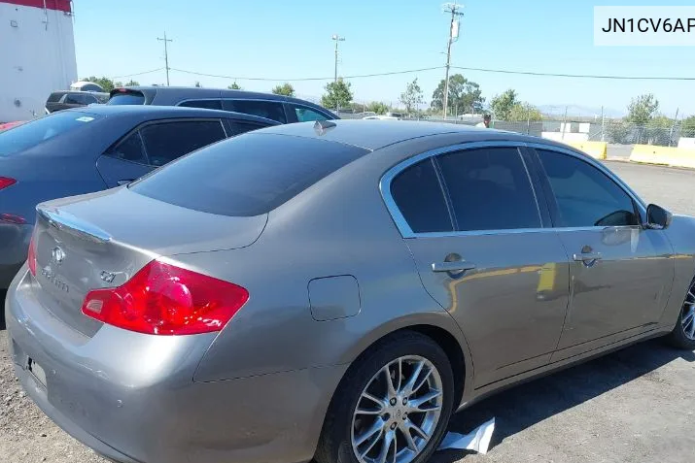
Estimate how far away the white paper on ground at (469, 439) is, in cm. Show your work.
Edge pixels: (442, 439), (491, 439)
Real size ≈ 26.1 cm
Apparent size = 491 - 442 = 49 px
Focal length ≈ 660 px
Distance = focal length * real size / apparent size = 660 * 26.1 / 49 = 351.6 cm
